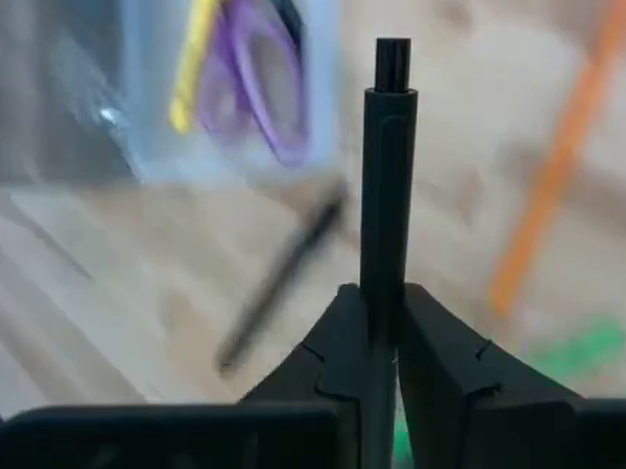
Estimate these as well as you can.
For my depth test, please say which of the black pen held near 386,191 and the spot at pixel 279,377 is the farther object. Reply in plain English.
Farther: the black pen held near 386,191

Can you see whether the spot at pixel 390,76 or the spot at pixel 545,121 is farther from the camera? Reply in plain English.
The spot at pixel 545,121 is farther.

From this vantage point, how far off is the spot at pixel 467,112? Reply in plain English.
About 0.217m from the camera.

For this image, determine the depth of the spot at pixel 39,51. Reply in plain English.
Its depth is about 0.357m.

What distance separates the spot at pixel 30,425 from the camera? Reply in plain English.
Roughly 0.035m.

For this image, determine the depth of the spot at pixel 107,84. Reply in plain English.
That's 0.329m.

